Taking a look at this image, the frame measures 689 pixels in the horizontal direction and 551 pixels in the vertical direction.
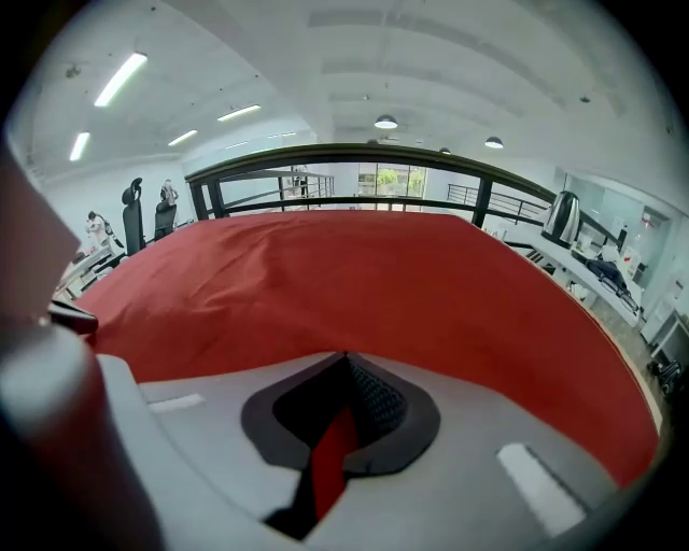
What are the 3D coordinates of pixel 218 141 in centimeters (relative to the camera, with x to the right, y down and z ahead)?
(-430.1, -436.1, 370.8)

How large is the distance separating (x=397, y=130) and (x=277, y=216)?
23.996 ft

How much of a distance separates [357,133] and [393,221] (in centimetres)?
733.0

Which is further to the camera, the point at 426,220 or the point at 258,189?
the point at 258,189

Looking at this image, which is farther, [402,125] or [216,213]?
[402,125]

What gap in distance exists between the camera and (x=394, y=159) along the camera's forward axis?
598mm

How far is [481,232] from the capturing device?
0.42m

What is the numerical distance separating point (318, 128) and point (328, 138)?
71.85 inches

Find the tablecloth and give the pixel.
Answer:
[377, 281]

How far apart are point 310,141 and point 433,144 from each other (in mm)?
4893

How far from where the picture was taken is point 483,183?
2.053 ft

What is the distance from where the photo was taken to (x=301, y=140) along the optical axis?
4.17 metres

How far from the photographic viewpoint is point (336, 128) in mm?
5326

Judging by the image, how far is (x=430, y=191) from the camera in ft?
23.42

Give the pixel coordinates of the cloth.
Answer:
(345, 285)

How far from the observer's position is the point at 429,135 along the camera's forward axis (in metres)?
4.96

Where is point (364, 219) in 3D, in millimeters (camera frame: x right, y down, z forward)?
(57, -166, 500)

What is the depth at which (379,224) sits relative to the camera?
0.46 m

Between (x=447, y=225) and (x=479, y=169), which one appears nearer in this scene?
(x=447, y=225)
